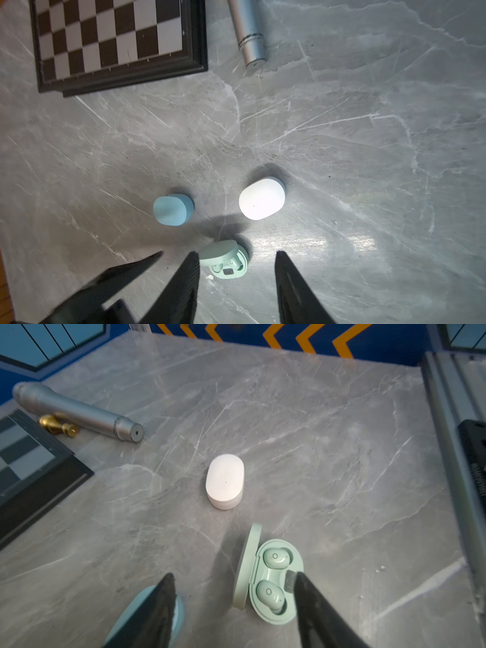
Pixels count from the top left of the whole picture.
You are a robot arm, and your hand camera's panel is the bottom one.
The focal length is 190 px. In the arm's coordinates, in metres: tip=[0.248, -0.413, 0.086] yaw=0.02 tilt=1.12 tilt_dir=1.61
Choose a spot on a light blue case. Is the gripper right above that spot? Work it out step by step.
Light blue case: pixel (180, 614)
Spot straight below the gripper: (235, 596)
Gap right in the picture ≈ -0.045 m
Gap up in the picture ≈ -0.007 m
Picture right, in the arm's axes = (cos(yaw), sin(yaw)) = (cos(0.02), sin(0.02)) = (1.000, 0.020)
Picture up, in the arm's axes = (-sin(yaw), cos(yaw)) = (-0.020, 1.000)
Move = gap right × picture right + gap up × picture up = -0.045 × (1.000, 0.020) + (-0.007) × (-0.020, 1.000) = (-0.045, -0.008) m
Goal = tip + move = (0.248, -0.413) + (-0.045, -0.008) = (0.203, -0.421) m
Length of the move = √((-0.045)² + (-0.008)²) = 0.046 m
Lined up (within 0.02 m)? 0.046 ≥ 0.02, so no
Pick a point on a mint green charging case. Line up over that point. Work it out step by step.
Mint green charging case: pixel (266, 614)
Spot straight below the gripper: (235, 596)
Gap right in the picture ≈ 0.022 m
Gap up in the picture ≈ -0.008 m
Picture right, in the arm's axes = (cos(yaw), sin(yaw)) = (cos(0.02), sin(0.02)) = (1.000, 0.020)
Picture up, in the arm's axes = (-sin(yaw), cos(yaw)) = (-0.020, 1.000)
Move = gap right × picture right + gap up × picture up = 0.022 × (1.000, 0.020) + (-0.008) × (-0.020, 1.000) = (0.022, -0.008) m
Goal = tip + move = (0.248, -0.413) + (0.022, -0.008) = (0.270, -0.421) m
Length of the move = √(0.022² + (-0.008)²) = 0.023 m
Already lined up (within 0.02 m)? 0.023 ≥ 0.02, so no
